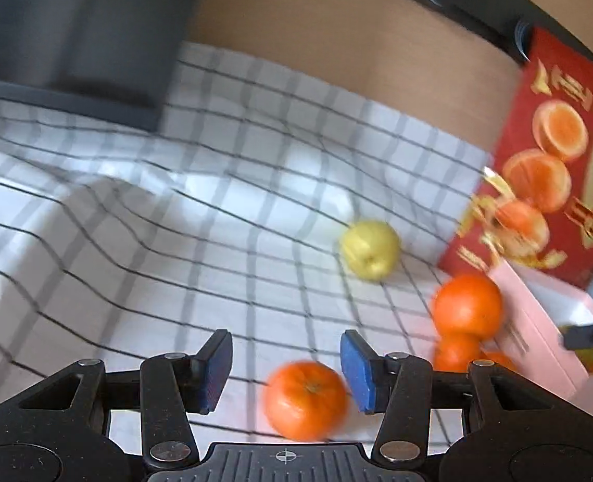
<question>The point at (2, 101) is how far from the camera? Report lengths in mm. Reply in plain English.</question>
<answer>Its depth is about 315 mm.</answer>
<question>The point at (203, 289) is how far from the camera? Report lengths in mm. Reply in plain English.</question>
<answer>Its depth is about 294 mm.</answer>
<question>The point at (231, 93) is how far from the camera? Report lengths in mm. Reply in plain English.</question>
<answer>Its depth is about 414 mm.</answer>
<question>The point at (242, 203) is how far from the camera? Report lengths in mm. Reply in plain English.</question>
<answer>Its depth is about 374 mm.</answer>
